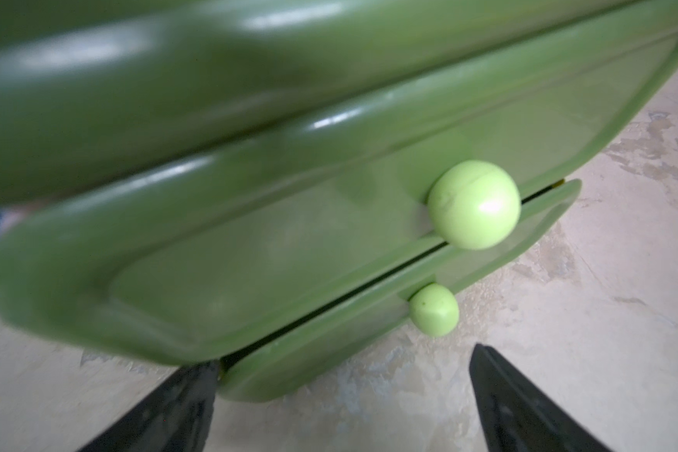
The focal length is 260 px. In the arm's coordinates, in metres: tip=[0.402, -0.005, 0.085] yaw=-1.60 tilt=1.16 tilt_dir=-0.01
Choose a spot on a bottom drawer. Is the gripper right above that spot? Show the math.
Bottom drawer: pixel (351, 350)
Where the gripper would land: (355, 389)
Error right in the picture ≈ -0.001 m
Error up in the picture ≈ 0.015 m
Picture right, in the arm's axes = (cos(yaw), sin(yaw)) = (cos(-1.60), sin(-1.60)) = (-0.029, -1.000)
Picture up, in the arm's axes = (-sin(yaw), cos(yaw)) = (1.000, -0.029)
Move = error right × picture right + error up × picture up = -0.001 × (-0.029, -1.000) + 0.015 × (1.000, -0.029) = (0.015, 0.001) m
Goal = tip + move = (0.402, -0.005) + (0.015, 0.001) = (0.417, -0.004) m
Distance to move = √(0.015² + 0.001²) = 0.015 m
Lined up (within 0.02 m)? 0.015 < 0.02, so yes
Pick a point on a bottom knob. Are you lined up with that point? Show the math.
Bottom knob: pixel (434, 309)
Where the gripper would land: (355, 389)
Error right in the picture ≈ 0.039 m
Error up in the picture ≈ 0.023 m
Picture right, in the arm's axes = (cos(yaw), sin(yaw)) = (cos(-1.60), sin(-1.60)) = (-0.029, -1.000)
Picture up, in the arm's axes = (-sin(yaw), cos(yaw)) = (1.000, -0.029)
Move = error right × picture right + error up × picture up = 0.039 × (-0.029, -1.000) + 0.023 × (1.000, -0.029) = (0.022, -0.040) m
Goal = tip + move = (0.402, -0.005) + (0.022, -0.040) = (0.424, -0.045) m
Distance to move = √(0.022² + (-0.040)²) = 0.046 m
Lined up (within 0.02 m)? 0.046 ≥ 0.02, so no
